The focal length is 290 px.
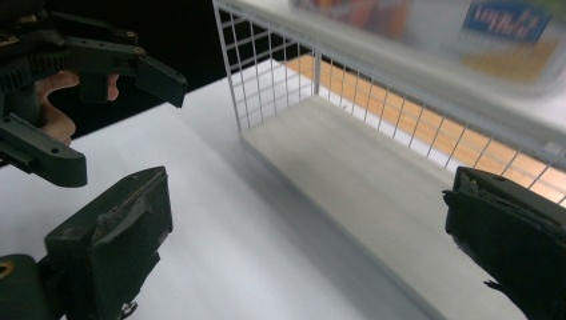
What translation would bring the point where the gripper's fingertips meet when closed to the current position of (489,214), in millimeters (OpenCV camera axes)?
(45, 6, -38)

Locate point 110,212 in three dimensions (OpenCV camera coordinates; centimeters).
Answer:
(-3.7, 1.1, 6.3)

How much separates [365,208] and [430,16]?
8.40 inches

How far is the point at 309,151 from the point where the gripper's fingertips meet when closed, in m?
0.276

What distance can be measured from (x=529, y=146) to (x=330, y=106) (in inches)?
13.17

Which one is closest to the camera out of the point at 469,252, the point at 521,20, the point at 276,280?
the point at 469,252

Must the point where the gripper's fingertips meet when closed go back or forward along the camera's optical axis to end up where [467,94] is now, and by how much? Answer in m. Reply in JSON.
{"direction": "forward", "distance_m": 0.029}

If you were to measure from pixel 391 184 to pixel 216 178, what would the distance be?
0.219 metres

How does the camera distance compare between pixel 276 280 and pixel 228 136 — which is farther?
pixel 228 136

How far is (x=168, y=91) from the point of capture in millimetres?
218

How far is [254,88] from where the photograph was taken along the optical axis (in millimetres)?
526

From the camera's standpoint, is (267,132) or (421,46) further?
(267,132)

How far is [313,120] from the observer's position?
0.431m

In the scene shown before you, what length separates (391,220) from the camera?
0.996 ft

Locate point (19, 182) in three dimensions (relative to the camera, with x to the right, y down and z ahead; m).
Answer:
(-0.355, 0.029, 0.389)

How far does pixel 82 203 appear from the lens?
36.1 cm

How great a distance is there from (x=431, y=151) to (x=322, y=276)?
0.218m

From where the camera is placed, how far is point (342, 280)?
0.279m

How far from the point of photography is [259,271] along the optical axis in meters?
0.291

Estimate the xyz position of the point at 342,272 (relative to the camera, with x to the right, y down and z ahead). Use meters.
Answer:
(0.060, 0.110, 0.284)

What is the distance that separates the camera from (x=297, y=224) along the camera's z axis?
0.326 metres

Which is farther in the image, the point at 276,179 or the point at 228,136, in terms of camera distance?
the point at 228,136

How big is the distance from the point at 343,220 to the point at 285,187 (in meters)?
0.089

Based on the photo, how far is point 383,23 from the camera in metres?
0.168

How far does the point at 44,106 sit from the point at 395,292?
33.0cm

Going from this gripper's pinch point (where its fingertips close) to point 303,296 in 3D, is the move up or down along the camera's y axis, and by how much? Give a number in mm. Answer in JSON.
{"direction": "down", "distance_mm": 119}

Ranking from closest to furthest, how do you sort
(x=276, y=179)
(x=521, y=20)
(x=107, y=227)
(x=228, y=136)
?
(x=107, y=227) → (x=521, y=20) → (x=276, y=179) → (x=228, y=136)
